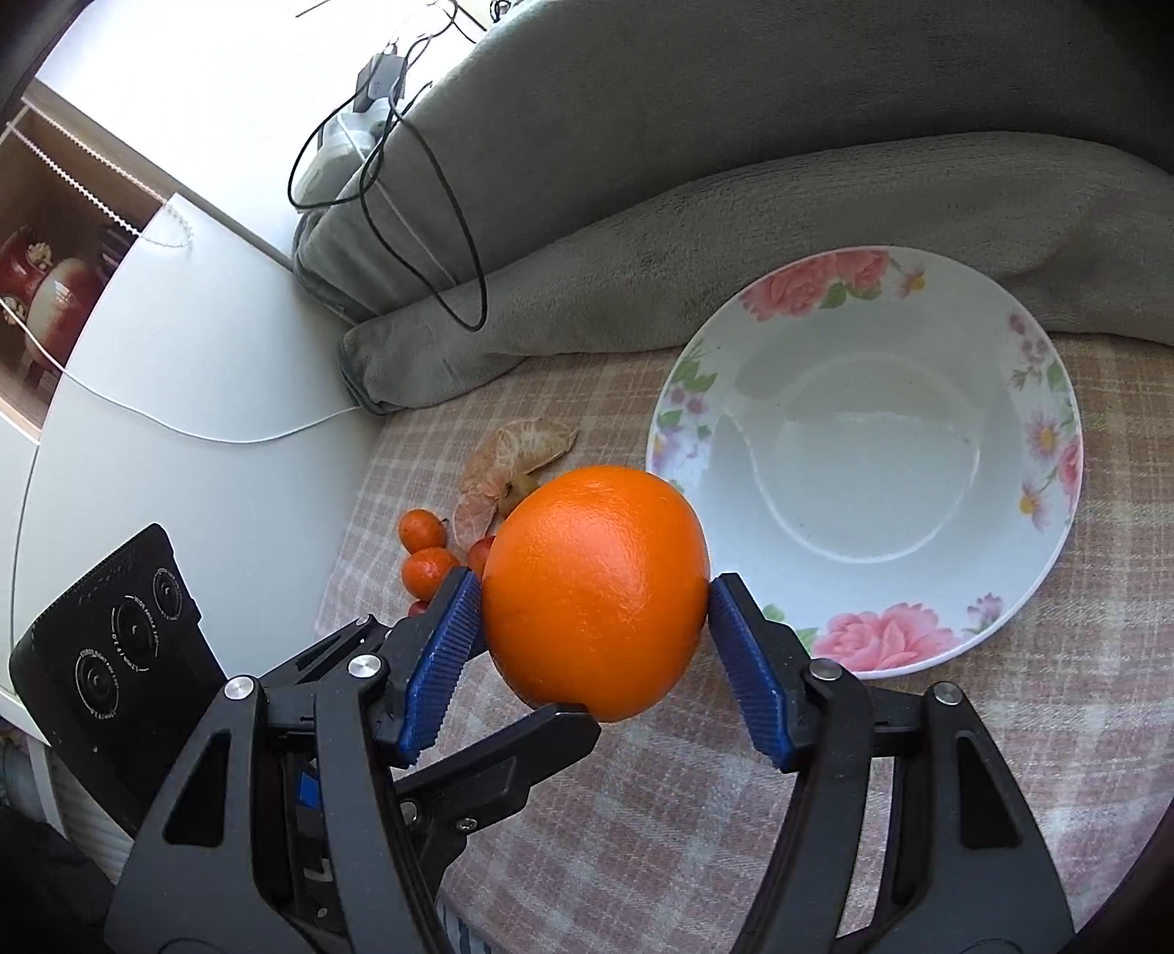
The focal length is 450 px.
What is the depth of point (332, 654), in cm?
14.4
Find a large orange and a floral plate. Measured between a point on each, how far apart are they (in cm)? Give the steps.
Large orange: pixel (596, 571), depth ≈ 10.1 cm
Floral plate: pixel (866, 432), depth ≈ 16.2 cm
Offset in the image plane ≈ 11.8 cm
Depth offset = 16.2 − 10.1 = 6.1 cm
Total distance = √(offset in the image plane² + depth offset²) = √(11.8² + 6.1²) = 13.3 cm
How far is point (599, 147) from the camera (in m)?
0.194
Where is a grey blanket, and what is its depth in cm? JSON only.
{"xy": [585, 111], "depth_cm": 17.4}
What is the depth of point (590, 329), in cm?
26.8
